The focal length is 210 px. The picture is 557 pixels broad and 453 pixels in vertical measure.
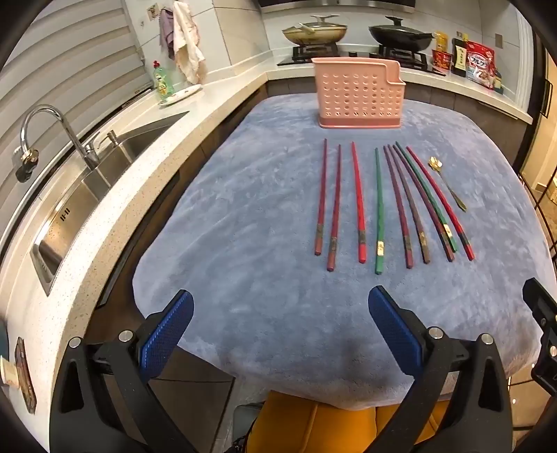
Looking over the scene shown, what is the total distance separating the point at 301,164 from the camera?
33.9 cm

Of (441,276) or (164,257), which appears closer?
(441,276)

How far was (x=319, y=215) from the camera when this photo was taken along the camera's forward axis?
10.54 inches

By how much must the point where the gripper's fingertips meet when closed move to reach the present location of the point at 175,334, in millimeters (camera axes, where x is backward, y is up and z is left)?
(46, -17, 49)

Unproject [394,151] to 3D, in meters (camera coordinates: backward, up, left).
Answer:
(-0.330, 0.134, -0.207)

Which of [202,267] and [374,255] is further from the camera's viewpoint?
[202,267]

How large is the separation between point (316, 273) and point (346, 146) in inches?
9.85

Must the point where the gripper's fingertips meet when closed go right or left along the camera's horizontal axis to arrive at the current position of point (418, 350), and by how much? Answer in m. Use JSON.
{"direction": "right", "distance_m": 0.051}

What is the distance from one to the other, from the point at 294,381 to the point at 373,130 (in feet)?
1.471

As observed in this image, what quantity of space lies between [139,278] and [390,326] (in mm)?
299

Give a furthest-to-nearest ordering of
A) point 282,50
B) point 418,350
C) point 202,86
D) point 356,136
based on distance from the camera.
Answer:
point 282,50 > point 202,86 > point 356,136 > point 418,350

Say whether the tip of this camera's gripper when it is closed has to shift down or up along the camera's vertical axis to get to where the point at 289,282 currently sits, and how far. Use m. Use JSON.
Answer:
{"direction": "down", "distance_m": 0.025}

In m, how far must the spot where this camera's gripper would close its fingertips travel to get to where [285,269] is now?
0.102

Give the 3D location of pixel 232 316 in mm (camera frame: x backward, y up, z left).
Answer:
(-207, -95, 49)

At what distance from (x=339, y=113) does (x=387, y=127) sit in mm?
110

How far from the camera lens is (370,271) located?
21.1cm

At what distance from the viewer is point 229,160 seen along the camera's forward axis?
1.264ft

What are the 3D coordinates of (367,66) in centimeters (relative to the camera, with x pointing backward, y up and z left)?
(-28.4, 29.1, -16.1)

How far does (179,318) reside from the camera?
0.299 feet

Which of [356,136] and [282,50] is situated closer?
[356,136]

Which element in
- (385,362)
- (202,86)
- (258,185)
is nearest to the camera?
(385,362)

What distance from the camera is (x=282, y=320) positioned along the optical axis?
0.648 feet

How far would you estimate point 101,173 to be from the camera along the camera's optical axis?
544 mm

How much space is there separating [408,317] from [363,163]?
295 mm

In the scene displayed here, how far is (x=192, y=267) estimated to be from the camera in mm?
252

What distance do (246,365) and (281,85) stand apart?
35.82 inches

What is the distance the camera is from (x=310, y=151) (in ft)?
1.176
